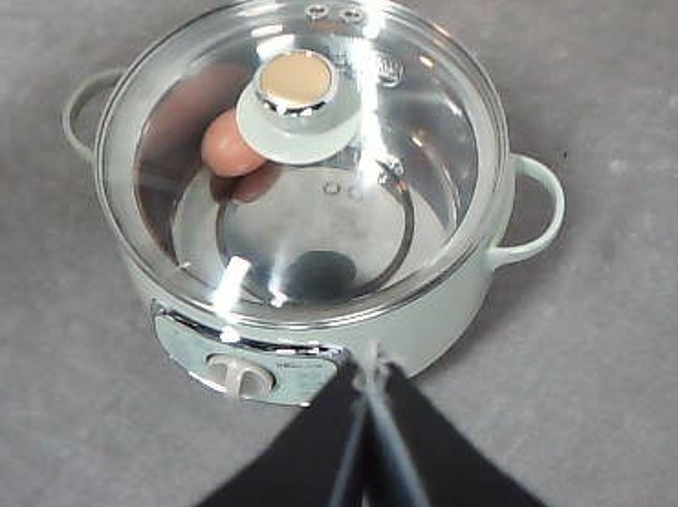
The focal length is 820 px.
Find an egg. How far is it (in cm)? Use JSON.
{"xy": [226, 152], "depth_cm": 54.9}
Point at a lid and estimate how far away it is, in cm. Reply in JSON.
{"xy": [345, 125], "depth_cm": 44.9}
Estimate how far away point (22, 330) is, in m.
0.56
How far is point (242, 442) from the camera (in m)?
0.53
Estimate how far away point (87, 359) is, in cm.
55.5
